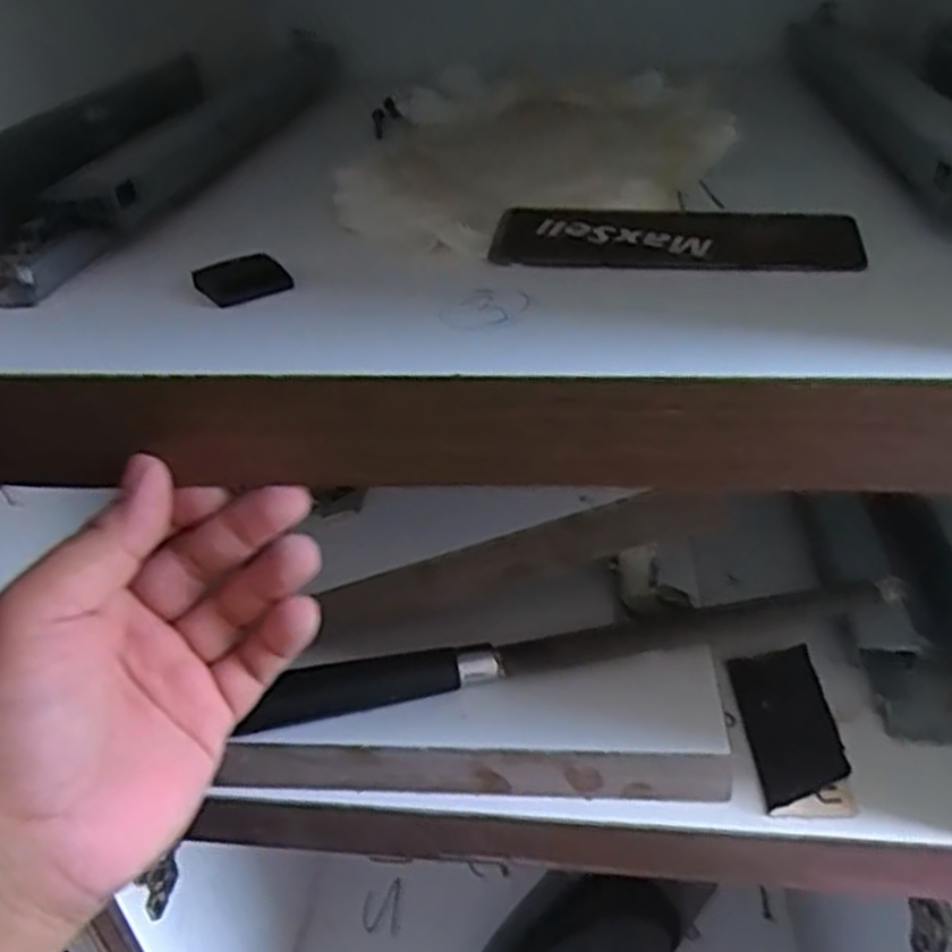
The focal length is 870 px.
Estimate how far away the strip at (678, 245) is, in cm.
32.1
